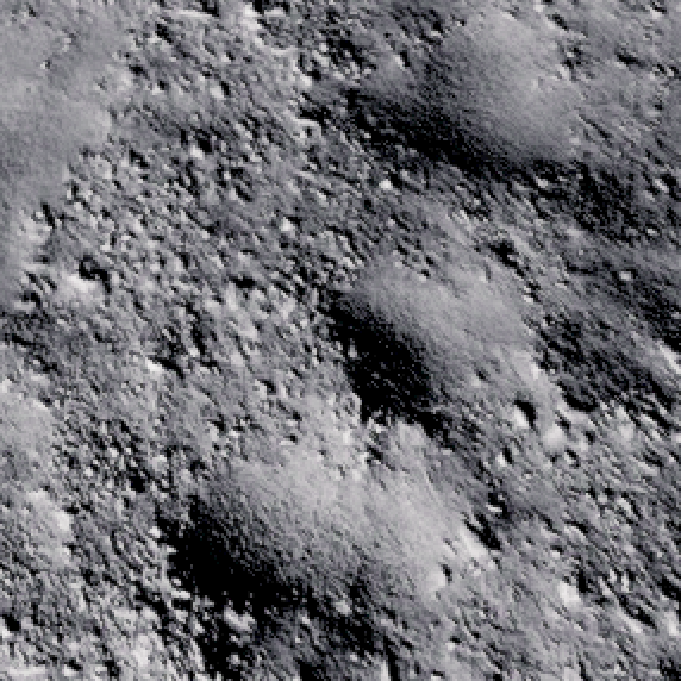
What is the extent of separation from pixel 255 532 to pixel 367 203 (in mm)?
1535

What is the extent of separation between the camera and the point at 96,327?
3533 millimetres

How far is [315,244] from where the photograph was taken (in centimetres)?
355

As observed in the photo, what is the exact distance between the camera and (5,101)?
3874mm

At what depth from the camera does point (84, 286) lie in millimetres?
3587

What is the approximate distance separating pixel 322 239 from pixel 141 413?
44.5 inches

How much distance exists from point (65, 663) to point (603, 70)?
141 inches

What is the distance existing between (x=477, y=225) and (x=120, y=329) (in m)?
1.73

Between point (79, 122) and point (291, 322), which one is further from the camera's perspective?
point (79, 122)

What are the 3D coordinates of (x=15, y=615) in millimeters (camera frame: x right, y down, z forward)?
(-1343, 1095, 3274)

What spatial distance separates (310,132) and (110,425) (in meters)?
1.68

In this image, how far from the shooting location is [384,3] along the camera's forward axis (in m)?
3.88

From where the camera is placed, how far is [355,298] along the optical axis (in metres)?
3.47

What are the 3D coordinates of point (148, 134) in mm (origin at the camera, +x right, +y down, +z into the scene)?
(-995, -1074, 3763)

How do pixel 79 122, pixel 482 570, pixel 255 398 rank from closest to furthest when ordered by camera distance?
pixel 482 570
pixel 255 398
pixel 79 122

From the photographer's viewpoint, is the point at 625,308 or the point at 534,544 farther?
the point at 625,308

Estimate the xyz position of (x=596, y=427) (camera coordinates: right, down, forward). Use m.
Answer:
(1.03, 0.32, 3.27)

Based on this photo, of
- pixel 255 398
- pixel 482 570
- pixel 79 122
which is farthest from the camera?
pixel 79 122

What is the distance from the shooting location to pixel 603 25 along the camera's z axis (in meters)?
3.77

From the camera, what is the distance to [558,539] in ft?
10.4

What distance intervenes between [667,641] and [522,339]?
3.93 ft

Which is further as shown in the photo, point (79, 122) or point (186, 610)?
point (79, 122)

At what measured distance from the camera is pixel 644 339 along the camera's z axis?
11.0 feet
